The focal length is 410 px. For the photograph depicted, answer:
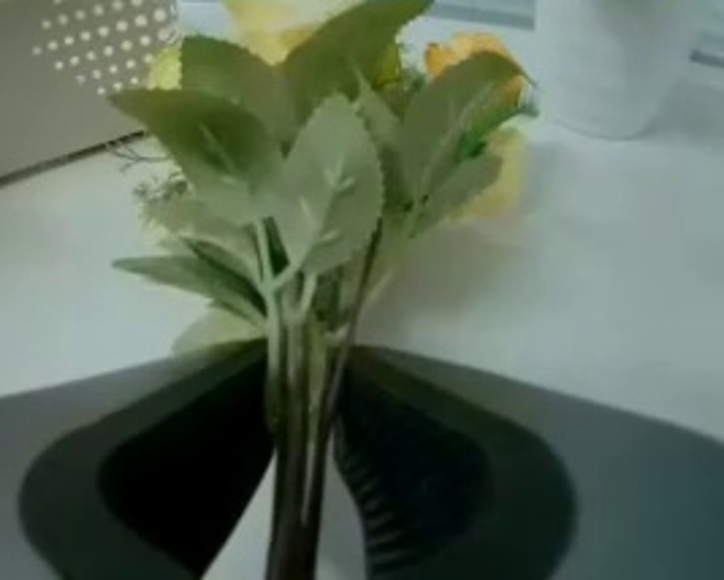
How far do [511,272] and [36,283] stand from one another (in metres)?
0.210

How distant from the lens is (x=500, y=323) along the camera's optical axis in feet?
0.512

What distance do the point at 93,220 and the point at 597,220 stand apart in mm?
252

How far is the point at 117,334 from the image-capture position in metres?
0.150

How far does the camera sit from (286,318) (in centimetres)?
10.3

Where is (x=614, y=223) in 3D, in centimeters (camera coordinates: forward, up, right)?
(18.4, 2.5, 12.1)

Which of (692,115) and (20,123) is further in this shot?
(692,115)

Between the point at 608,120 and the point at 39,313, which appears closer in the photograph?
the point at 39,313

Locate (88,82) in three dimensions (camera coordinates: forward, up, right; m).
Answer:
(0.180, 0.109, -0.157)

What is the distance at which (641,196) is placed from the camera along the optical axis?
19.4 centimetres

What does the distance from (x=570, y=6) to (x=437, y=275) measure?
0.502 feet

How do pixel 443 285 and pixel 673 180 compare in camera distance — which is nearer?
pixel 443 285

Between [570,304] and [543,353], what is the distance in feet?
0.086

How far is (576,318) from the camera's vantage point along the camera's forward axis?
6.12 inches

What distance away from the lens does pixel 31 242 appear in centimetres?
17.4

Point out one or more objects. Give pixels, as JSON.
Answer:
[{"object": "stems", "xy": [283, 489]}]

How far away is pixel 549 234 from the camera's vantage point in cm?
18.2

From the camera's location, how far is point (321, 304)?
104 mm
